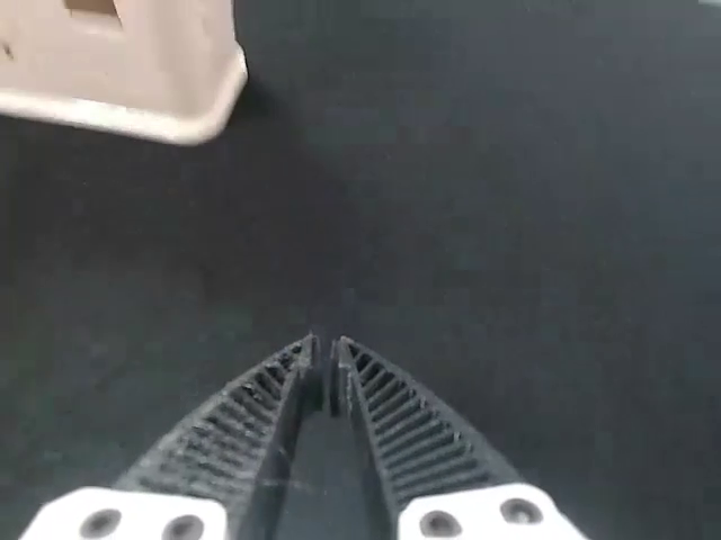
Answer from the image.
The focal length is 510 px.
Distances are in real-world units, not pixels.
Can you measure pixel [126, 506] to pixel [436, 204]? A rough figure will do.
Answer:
~18 centimeters
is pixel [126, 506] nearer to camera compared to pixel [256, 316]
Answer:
yes
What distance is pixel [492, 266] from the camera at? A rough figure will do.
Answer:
~21 centimeters
